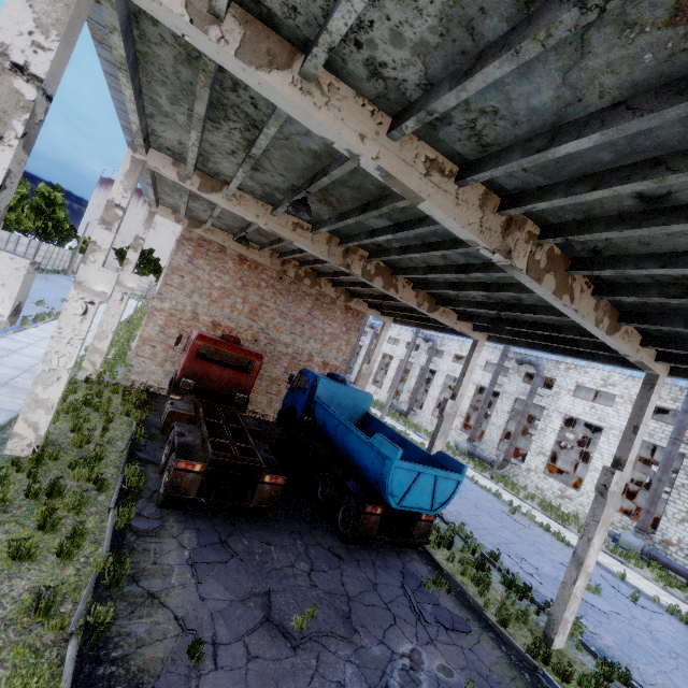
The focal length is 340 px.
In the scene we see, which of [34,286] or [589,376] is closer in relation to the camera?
[589,376]

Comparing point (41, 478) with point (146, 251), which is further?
point (146, 251)

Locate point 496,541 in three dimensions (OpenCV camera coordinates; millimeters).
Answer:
(6446, 8360, 14578)

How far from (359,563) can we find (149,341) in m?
12.9

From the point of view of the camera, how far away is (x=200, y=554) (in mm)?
7281

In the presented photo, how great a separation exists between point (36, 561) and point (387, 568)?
782cm

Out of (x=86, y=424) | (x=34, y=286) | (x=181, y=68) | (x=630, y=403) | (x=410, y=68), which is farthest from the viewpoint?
(x=34, y=286)

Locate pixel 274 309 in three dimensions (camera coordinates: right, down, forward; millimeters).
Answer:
(-3656, -1842, 18141)

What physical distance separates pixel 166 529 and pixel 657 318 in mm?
11397

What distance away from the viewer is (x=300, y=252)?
14.0m

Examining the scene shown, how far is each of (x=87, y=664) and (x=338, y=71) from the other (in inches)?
324

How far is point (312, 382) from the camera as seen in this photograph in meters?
14.7

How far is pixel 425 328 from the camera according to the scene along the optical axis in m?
18.0

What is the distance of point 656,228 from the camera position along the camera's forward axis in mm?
4602

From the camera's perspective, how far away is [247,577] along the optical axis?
7.11 metres

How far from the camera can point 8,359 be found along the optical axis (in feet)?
43.9

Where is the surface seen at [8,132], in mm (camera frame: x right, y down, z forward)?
(-2876, -1809, 2945)

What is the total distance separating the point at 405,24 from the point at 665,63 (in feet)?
7.25

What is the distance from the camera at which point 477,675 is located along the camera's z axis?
702 cm

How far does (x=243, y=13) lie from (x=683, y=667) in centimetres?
1878

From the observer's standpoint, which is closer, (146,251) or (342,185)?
(342,185)

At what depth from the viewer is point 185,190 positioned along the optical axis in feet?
33.3

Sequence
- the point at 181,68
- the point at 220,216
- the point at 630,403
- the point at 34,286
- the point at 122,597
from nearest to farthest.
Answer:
the point at 181,68 → the point at 122,597 → the point at 220,216 → the point at 630,403 → the point at 34,286
